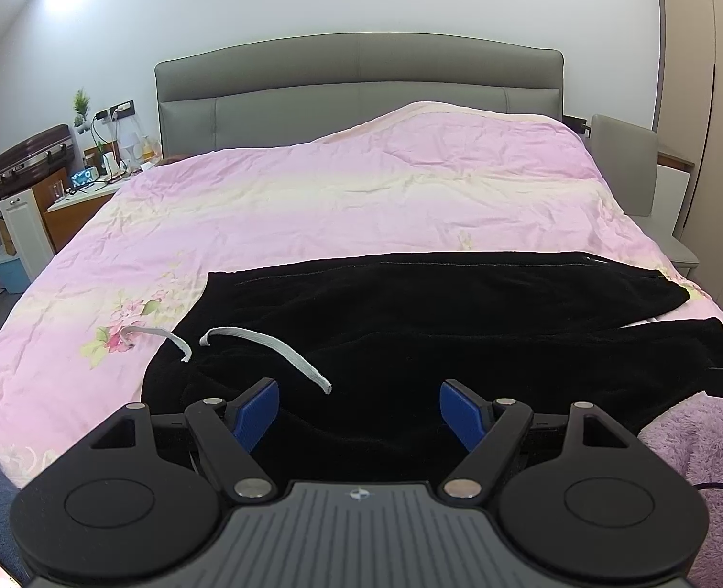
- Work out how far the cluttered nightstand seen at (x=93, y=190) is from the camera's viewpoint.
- 1413 mm
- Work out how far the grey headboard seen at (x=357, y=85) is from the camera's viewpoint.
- 1325 mm
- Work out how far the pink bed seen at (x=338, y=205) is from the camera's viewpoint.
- 852 mm
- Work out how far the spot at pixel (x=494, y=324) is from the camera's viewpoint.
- 505 mm
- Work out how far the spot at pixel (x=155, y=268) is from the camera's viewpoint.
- 662 mm
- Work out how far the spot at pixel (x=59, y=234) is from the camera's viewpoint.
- 1428 mm
